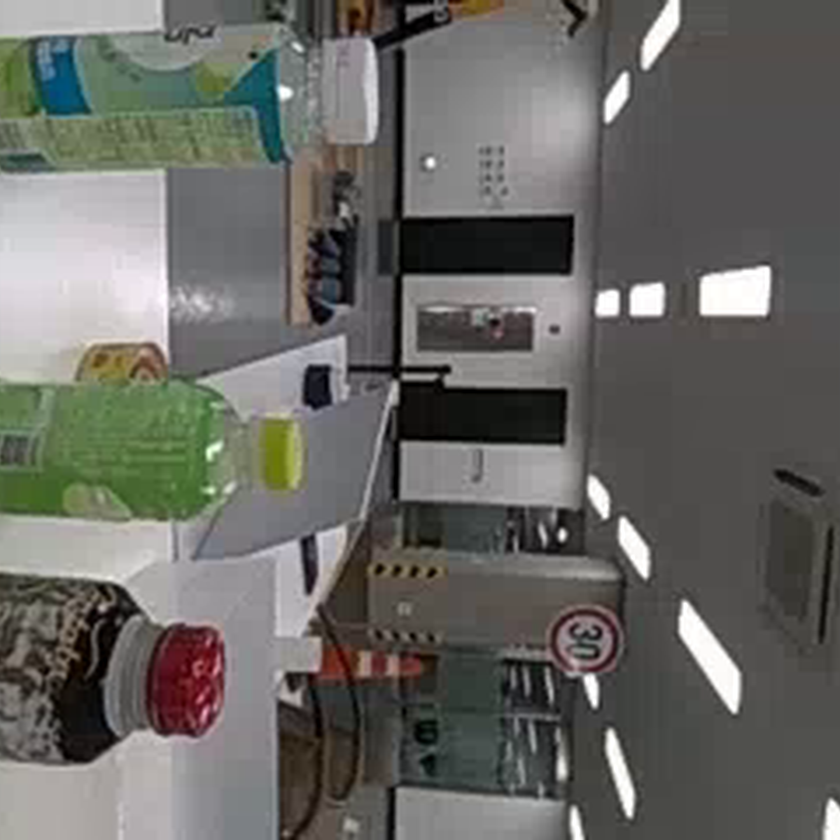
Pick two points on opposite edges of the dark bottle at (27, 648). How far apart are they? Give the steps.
Actual span ~ 6.1 cm
Edge pixels: (19, 761), (33, 579)
Apparent span = sqrt((33 - 19)**2 + (761 - 579)**2) = 183 px
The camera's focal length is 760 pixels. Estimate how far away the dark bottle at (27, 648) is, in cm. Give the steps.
Depth = focal length * actual span / apparent span = 760 * 6.1 / 183 = 25.3 cm
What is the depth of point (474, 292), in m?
9.195
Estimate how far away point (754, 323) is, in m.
4.365
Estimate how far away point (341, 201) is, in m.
4.861
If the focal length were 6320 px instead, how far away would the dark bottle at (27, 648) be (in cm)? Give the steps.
Depth = focal length * actual span / apparent span = 6320 * 6.1 / 183 = 210.7 cm
